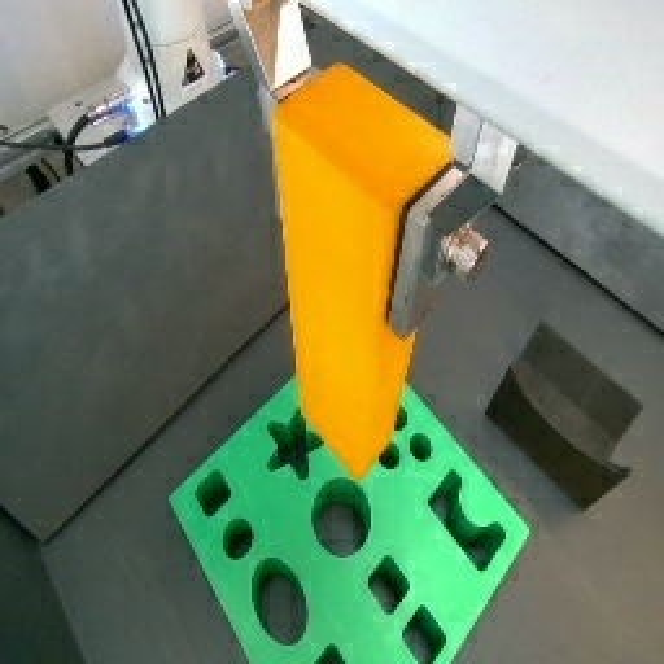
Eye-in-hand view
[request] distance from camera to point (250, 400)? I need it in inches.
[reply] 18.1 in or so.
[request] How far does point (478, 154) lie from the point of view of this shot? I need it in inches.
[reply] About 4.1 in from the camera.
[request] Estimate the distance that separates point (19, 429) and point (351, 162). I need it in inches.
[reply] They're about 15.4 in apart.
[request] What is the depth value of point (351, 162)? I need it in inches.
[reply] Roughly 4.7 in from the viewpoint.
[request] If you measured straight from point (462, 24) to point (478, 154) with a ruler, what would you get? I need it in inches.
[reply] They're about 1.4 in apart.
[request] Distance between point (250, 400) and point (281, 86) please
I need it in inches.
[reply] Just about 13.9 in.
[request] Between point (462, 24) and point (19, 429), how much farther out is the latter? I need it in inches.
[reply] About 11.6 in.
